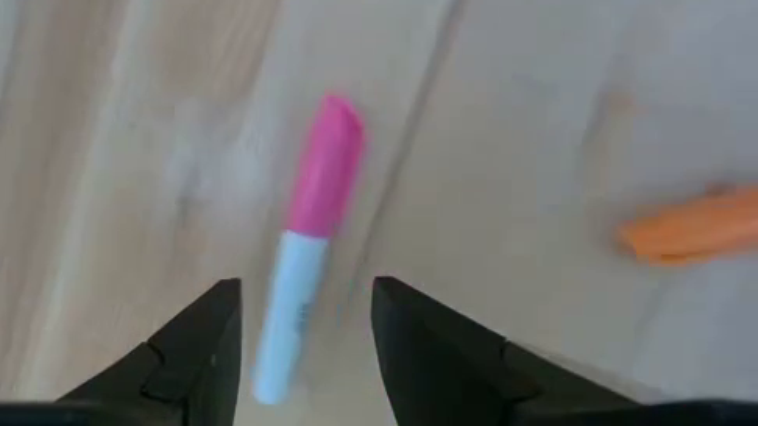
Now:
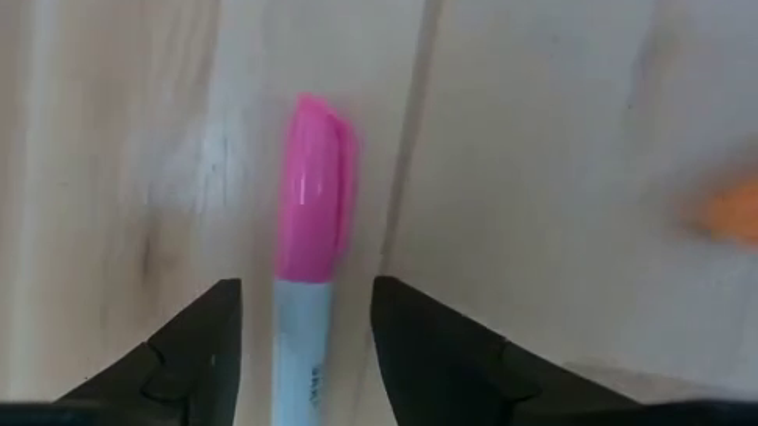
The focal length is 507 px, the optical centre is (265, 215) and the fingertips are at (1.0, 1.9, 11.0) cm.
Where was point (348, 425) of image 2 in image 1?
[326, 354]
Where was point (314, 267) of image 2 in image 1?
[317, 226]
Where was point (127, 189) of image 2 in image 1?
[175, 155]
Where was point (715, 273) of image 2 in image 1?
[635, 287]
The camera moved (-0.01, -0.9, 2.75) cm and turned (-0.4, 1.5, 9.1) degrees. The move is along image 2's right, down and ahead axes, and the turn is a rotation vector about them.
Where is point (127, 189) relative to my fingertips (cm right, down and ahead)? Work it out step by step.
In image 1: (175, 155)
Lens distortion: small
With the camera's turn undone = (175, 155) rotated by (0.4, -1.5, -9.1) degrees = (153, 167)
Parallax in x = 153 - 127 = 26 px
Pixels from centre = 153 - 265 = -112 px
Depth = (focal length * move right - pixels from centre * move ahead) / parallax = (507 * (-0.01) - (-112) * 2.75) / 26 = (-5.07 - (-308)) / 26 = 302.93 / 26 = 11.7 cm
Right of the camera = (x - centre x) * depth / focal length = (127 - 265) * 11.7 / 507 = -3.2 cm
Down from the camera = (y - centre y) * depth / focal length = (189 - 215) * 11.7 / 507 = -0.6 cm
From the fingertips = (right, down, depth) - fingertips = (-3.2, -0.6, 11.7) - (1.0, 1.9, 11.0) = (-4.2, -2.5, 0.7) cm
Between the fingers? no
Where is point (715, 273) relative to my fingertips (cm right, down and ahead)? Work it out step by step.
In image 1: (635, 287)
Lens distortion: small
With the camera's turn undone = (635, 287) rotated by (0.4, -1.5, -9.1) degrees = (621, 225)
Parallax in x = 621 - 715 = -94 px
Pixels from centre = 621 - 265 = 356 px
Depth = (focal length * move right - pixels from centre * move ahead) / parallax = (507 * (-0.01) - 356 * 2.75) / (-94) = (-5.07 - 979) / (-94) = -984.07 / (-94) = 10.5 cm
Right of the camera = (x - centre x) * depth / focal length = (715 - 265) * 10.5 / 507 = 9.3 cm
Down from the camera = (y - centre y) * depth / focal length = (273 - 215) * 10.5 / 507 = 1.2 cm
From the fingertips = (right, down, depth) - fingertips = (9.3, 1.2, 10.5) - (1.0, 1.9, 11.0) = (8.3, -0.7, -0.5) cm
Between the fingers? no
